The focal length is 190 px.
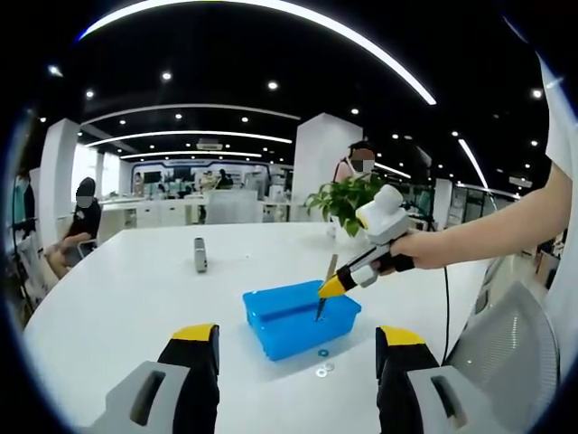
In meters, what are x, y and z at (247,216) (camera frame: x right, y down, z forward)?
(-0.495, -0.179, 1.782)

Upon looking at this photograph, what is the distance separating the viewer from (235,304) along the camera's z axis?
35.4 centimetres

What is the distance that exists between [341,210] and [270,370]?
65.6 cm

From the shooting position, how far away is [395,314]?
0.346 meters

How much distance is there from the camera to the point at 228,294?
1.261 feet

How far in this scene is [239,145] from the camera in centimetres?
471.6

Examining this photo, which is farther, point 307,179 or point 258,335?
point 307,179

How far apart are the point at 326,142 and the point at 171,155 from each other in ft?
14.280

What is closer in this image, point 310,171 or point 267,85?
point 267,85

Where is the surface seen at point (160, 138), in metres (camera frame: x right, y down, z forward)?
(-3.866, -2.677, 3.734)

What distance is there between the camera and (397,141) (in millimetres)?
3635

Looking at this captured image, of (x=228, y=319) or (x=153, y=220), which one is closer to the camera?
(x=228, y=319)

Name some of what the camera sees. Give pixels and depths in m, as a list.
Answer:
- potted plant [343, 199]: 0.741 m
- tweezers [320, 310]: 0.324 m
- container [271, 303]: 0.327 m

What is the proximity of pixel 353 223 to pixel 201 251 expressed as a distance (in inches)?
22.10

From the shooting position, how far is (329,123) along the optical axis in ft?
9.549

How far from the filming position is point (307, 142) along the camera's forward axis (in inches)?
131.04

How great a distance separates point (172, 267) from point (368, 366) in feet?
1.770

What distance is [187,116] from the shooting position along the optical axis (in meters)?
3.064
